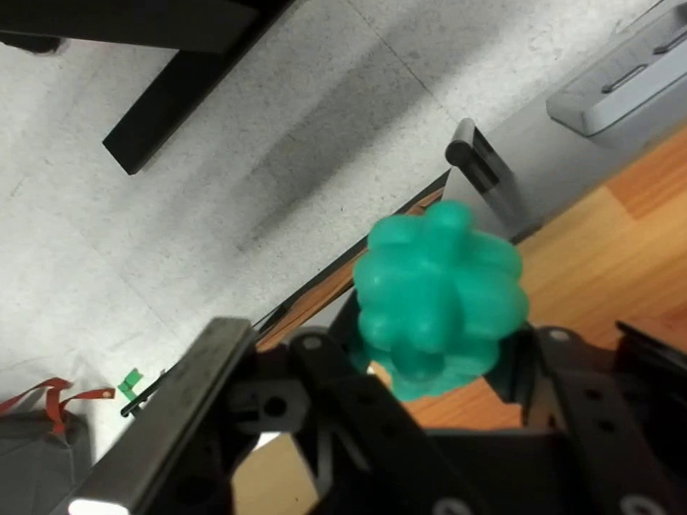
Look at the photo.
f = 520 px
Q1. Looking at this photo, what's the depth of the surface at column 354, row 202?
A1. Roughly 84.7cm.

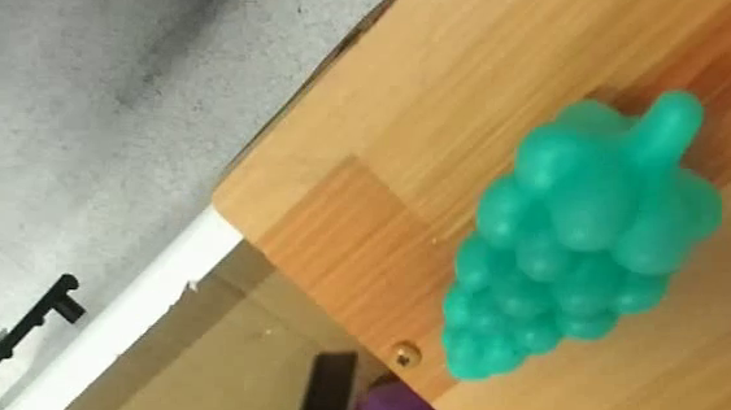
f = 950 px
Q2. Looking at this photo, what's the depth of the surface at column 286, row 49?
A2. Roughly 88.4cm.

